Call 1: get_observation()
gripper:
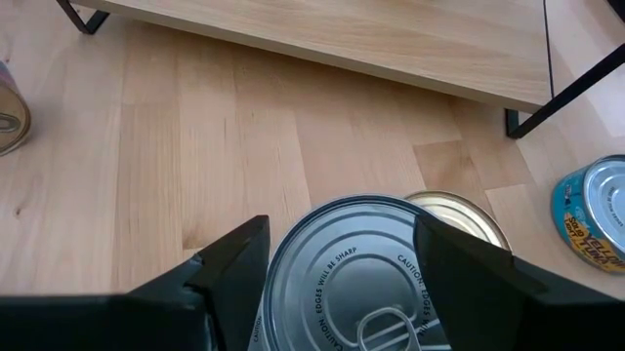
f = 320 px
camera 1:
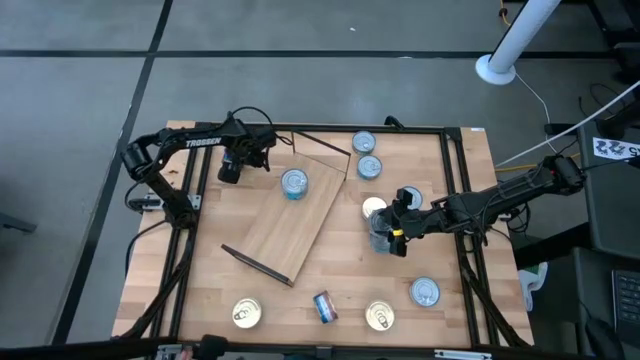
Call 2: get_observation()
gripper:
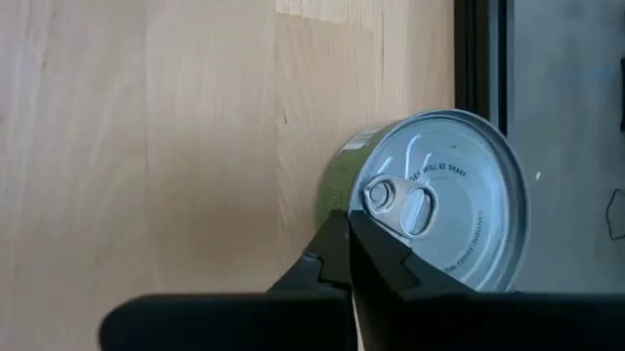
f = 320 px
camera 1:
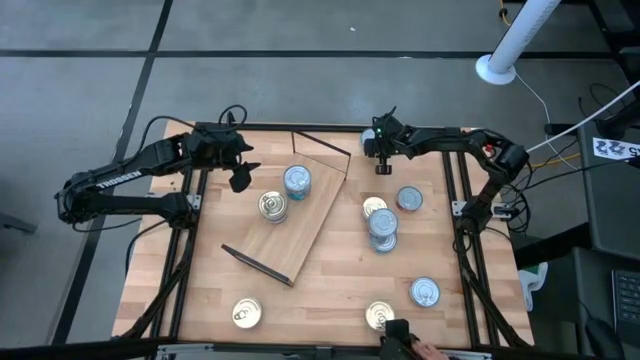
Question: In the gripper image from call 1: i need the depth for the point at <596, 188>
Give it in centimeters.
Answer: 22.9 centimetres

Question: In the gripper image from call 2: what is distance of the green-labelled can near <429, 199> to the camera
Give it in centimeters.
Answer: 12.6 centimetres

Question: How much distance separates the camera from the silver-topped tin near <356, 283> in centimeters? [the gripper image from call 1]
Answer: 12.9 centimetres

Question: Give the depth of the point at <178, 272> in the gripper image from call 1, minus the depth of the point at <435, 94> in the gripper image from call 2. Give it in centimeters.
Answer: -7.2 centimetres

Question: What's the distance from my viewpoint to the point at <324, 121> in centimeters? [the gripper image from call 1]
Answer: 27.3 centimetres

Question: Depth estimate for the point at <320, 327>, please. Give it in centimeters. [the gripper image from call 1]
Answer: 12.4 centimetres

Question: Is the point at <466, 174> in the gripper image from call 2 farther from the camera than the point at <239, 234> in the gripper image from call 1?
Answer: Yes

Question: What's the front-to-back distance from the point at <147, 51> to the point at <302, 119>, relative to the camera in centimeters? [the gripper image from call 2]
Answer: 2.1 centimetres

